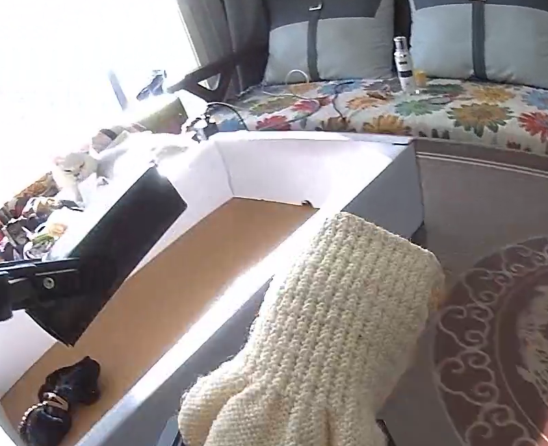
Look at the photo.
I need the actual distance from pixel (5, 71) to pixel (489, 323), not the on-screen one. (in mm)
About 3028 mm

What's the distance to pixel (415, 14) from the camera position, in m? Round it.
About 1.27 m

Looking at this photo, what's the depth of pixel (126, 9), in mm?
About 2197 mm

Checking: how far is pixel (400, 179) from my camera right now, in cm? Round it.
About 40 cm

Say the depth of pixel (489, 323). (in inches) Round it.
About 12 in

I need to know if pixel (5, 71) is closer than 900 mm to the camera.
No

